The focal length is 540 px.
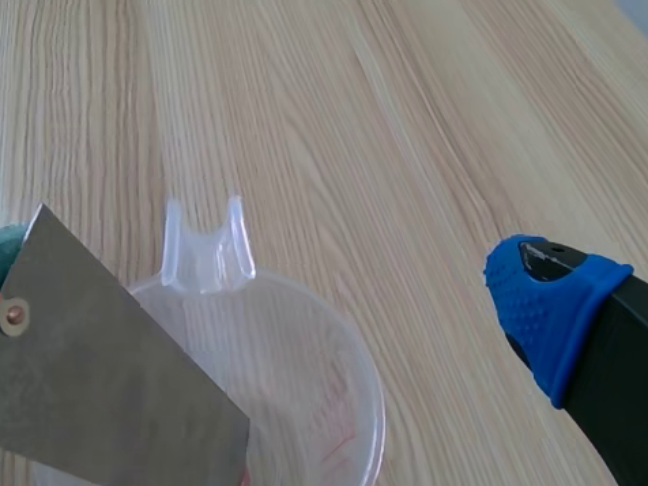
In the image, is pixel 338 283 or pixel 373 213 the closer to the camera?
pixel 338 283

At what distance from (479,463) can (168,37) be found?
1.071 feet

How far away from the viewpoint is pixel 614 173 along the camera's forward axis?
13.93 inches

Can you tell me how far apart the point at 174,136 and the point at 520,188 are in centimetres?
21.6

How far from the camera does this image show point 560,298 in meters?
0.090

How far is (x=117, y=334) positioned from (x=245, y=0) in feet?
1.162

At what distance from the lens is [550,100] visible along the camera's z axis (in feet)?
1.266

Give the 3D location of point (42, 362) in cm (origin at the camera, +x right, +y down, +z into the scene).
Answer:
(-4.7, 2.0, 8.8)

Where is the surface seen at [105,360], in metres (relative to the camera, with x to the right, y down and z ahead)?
(-0.044, 0.023, 0.106)

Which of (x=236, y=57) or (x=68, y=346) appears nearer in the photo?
(x=68, y=346)

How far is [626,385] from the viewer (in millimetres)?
79

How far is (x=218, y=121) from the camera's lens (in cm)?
33.1

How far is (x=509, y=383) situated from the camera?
0.264 meters

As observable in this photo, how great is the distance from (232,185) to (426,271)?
0.394 ft

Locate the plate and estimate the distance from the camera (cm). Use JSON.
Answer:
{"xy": [97, 392], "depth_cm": 10.4}

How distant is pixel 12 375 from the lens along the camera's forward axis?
0.082 m

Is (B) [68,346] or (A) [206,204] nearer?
(B) [68,346]

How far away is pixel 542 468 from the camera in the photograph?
0.244 metres
